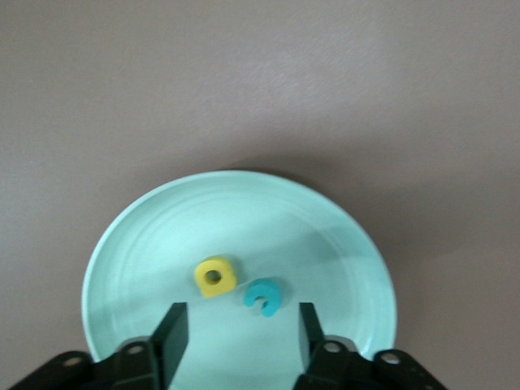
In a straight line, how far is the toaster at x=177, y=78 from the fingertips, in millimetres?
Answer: can't see any toaster
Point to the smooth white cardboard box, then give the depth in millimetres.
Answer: not in view
